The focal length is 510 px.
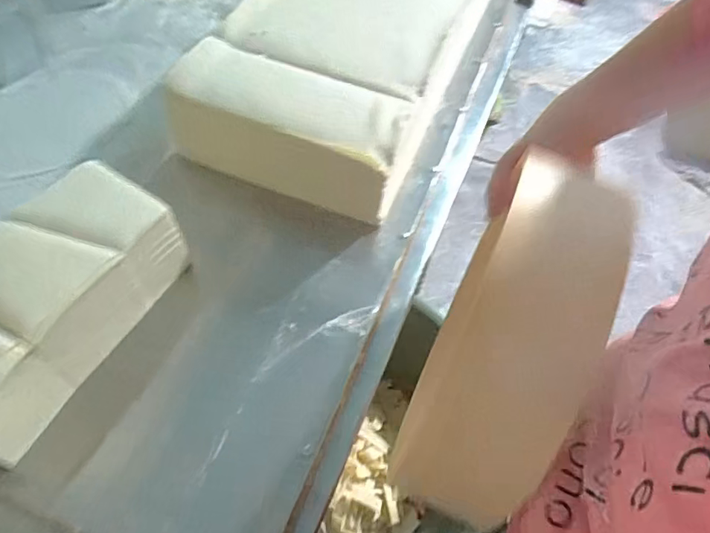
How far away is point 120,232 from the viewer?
42.5 cm

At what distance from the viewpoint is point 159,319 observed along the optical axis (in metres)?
0.491

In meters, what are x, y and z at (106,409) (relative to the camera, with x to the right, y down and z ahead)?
(-0.210, 0.121, 0.428)

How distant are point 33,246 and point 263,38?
35.1 centimetres

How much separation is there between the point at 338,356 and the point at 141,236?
0.665 ft

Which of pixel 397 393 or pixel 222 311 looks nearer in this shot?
pixel 222 311

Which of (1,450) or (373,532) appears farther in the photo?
(373,532)

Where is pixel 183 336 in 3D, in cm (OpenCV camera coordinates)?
(-16.4, 6.7, 48.5)

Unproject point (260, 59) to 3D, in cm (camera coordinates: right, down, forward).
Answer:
(-10.8, -23.8, 58.3)

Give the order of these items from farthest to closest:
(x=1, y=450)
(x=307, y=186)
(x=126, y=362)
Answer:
(x=307, y=186), (x=126, y=362), (x=1, y=450)

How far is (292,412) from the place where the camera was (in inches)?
17.12

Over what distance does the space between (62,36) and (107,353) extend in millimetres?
564

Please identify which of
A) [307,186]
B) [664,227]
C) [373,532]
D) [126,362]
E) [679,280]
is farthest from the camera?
[664,227]

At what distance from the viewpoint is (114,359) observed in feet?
1.515

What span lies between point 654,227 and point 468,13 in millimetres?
1471

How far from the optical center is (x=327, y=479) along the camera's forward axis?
0.417 meters

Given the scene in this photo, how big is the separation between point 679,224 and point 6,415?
2.124m

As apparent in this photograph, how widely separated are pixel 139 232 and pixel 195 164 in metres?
0.203

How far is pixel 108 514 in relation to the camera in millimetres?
378

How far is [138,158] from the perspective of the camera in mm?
644

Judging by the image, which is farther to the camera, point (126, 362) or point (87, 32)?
point (87, 32)

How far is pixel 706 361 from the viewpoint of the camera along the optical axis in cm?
20.6

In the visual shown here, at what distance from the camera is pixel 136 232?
1.401 feet
